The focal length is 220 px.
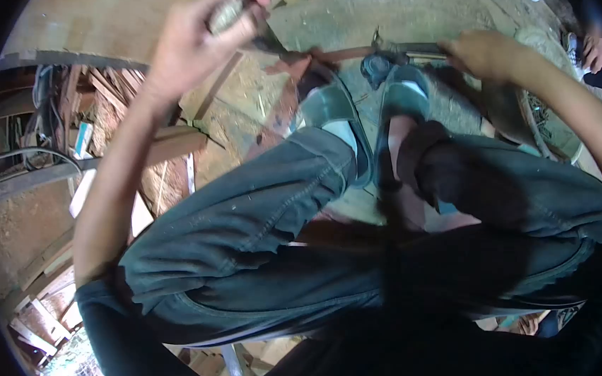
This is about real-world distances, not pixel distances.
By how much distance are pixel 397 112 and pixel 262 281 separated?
36.8 centimetres

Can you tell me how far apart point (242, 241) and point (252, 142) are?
1.151 feet

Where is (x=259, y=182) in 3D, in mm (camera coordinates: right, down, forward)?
(-57, -7, 294)

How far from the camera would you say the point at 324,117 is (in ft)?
1.29

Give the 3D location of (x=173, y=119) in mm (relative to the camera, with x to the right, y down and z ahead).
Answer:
(-386, -203, 554)

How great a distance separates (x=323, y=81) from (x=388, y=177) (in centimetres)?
25.5

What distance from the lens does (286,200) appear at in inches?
11.57

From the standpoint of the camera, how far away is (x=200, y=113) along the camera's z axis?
530mm

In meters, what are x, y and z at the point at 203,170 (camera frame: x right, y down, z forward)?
(-0.283, -0.050, 0.589)

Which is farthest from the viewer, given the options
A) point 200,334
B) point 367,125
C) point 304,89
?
point 367,125

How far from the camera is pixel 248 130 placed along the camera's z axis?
53.0 cm

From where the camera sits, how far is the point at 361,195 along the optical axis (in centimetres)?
50.7

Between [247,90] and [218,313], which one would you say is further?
[247,90]

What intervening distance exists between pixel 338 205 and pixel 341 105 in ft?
0.78

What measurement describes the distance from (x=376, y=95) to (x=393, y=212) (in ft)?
0.90

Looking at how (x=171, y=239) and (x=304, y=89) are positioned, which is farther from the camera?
(x=304, y=89)

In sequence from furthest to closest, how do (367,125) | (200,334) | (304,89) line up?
(367,125)
(304,89)
(200,334)

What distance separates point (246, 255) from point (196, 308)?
8.8 cm

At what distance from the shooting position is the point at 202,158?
0.58 metres

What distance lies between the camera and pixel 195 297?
18.7 centimetres

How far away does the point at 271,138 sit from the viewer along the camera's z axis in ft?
1.70

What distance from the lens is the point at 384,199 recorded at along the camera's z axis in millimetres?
485
